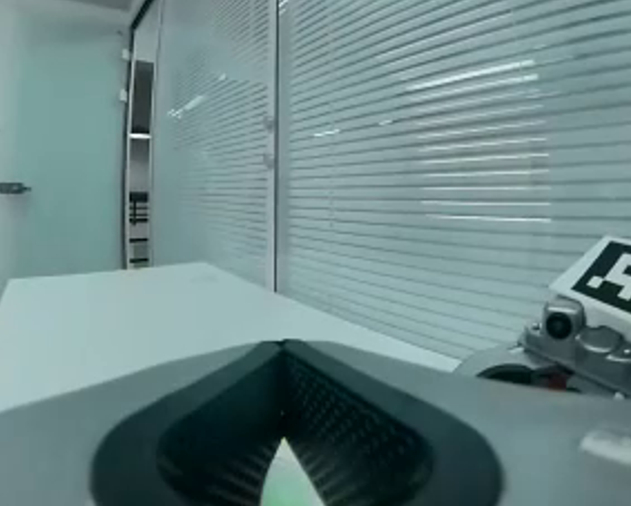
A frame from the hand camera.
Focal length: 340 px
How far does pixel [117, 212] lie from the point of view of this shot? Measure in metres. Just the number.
2.382
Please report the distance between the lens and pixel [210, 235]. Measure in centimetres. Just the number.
113.1
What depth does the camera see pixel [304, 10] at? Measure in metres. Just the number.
0.693
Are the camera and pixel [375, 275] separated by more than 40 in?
no
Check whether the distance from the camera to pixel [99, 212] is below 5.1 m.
yes
